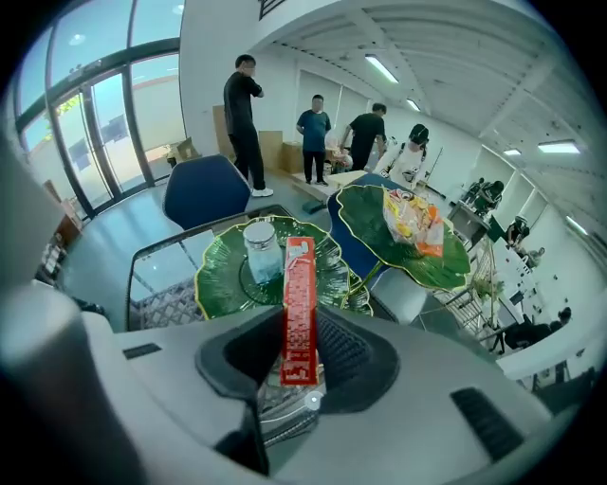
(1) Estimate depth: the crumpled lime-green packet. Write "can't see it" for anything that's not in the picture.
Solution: can't see it
(2) Guess how far the slim red packet is from the lens. Write "can't see it" for anything that's not in the picture.
Solution: 11.0 centimetres.
(3) From where this photo was taken, how far away is the spot at <190, 206>?
Solution: 61.9 centimetres.
(4) Is there an orange snack packet in view? True or false?
Solution: True.
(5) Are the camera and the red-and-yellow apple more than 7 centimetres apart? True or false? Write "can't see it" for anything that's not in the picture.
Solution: can't see it
